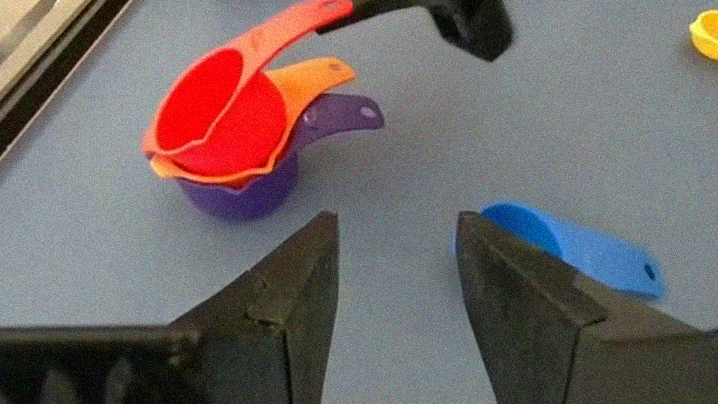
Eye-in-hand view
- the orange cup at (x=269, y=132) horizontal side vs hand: left
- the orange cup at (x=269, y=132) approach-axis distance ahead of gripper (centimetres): 17
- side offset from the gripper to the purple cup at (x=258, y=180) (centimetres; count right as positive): -7
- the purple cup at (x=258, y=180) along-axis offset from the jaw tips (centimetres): 17
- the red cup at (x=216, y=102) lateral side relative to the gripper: left
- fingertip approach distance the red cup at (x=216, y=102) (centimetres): 19
